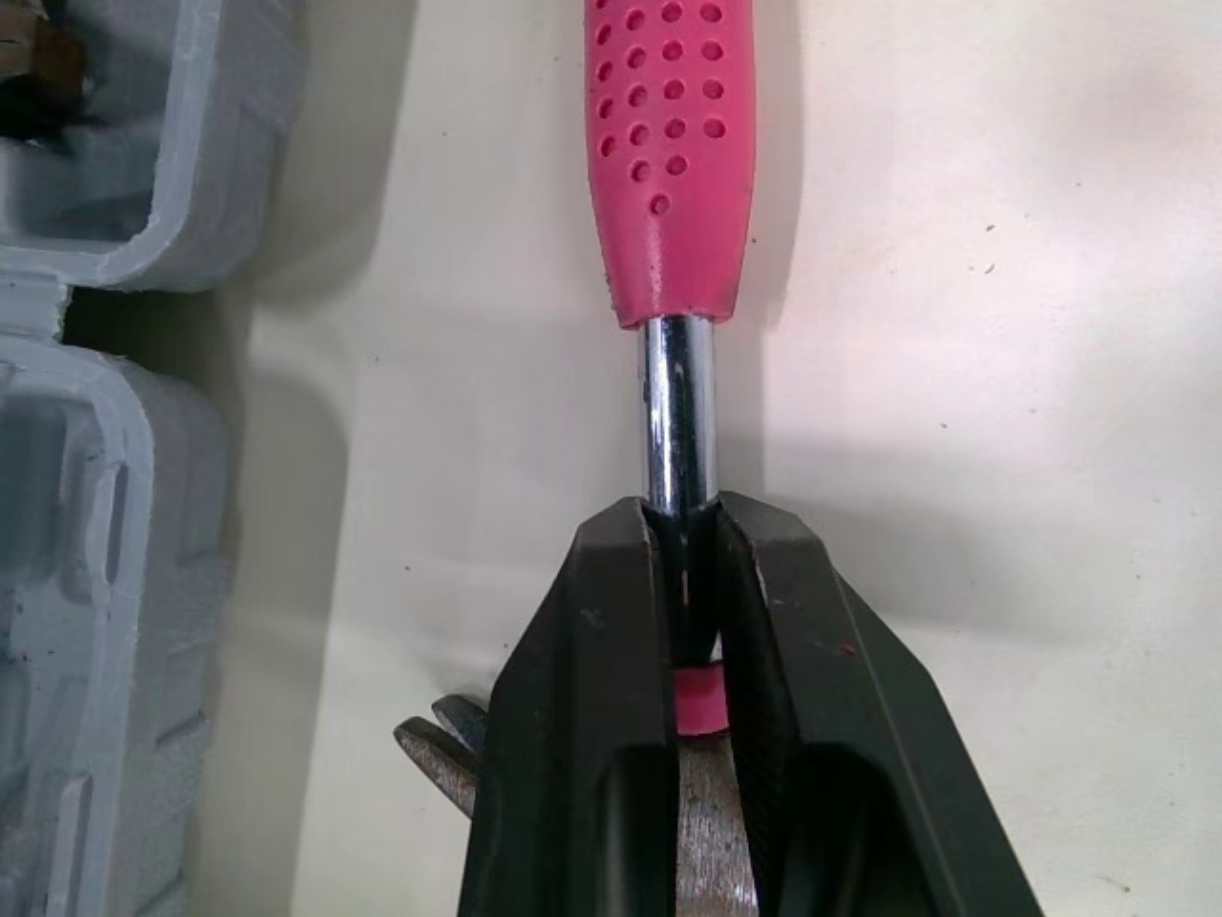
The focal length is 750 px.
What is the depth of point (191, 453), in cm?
10.7
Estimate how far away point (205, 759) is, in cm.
12.6
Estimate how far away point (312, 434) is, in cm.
11.8
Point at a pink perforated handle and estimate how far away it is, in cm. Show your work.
Pixel: (669, 62)
Edge pixels: (590, 164), (753, 164)
Apparent size = 753 - 590 = 163 px
Physical size ≈ 2.0 cm
Depth = focal length · physical size / apparent size = 750 · 2.0 / 163 = 9.2 cm
